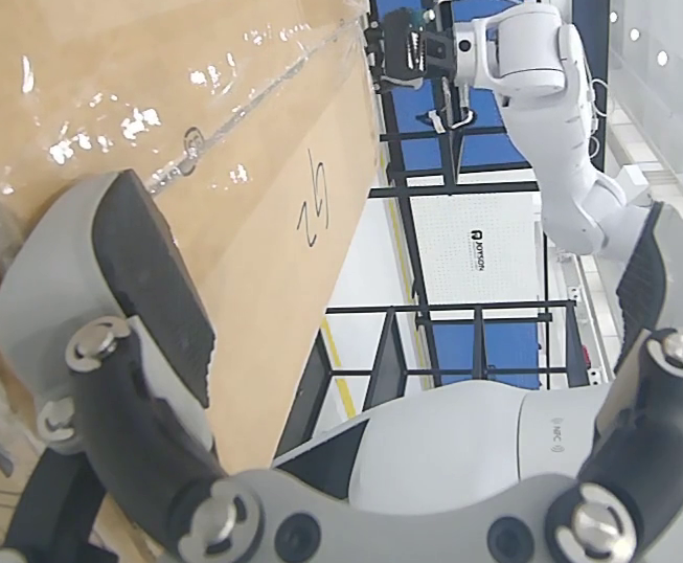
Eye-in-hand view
Operator: point (452, 103) further from lens than point (408, 254)
Robot: no
Operator: I want to know how far point (484, 393) is from the camera. A rough figure will do. Reply in plain English.
Robot: 60 centimetres from the camera.
Operator: Estimate how far from the lens point (560, 133) is. A rough figure will do. Reply in plain English.
Robot: It's roughly 57 centimetres from the lens.
Operator: I want to know how far point (517, 126) is from the camera. A rough figure will do. Reply in plain English.
Robot: The camera is 59 centimetres from point (517, 126).
